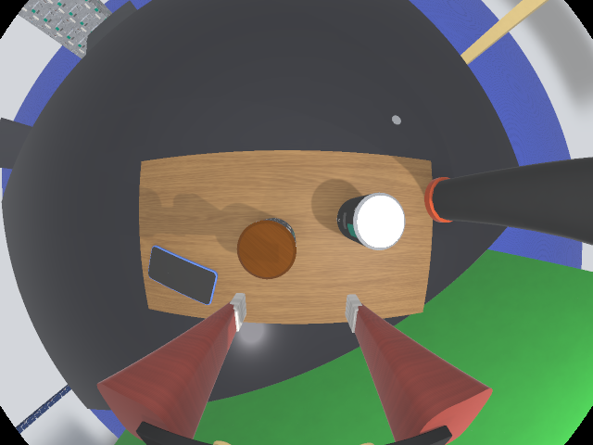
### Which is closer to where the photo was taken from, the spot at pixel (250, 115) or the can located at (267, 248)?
The can located at (267, 248).

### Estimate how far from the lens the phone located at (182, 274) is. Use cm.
About 35.9 centimetres.

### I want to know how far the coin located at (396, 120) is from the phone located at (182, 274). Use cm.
About 50.4 centimetres.

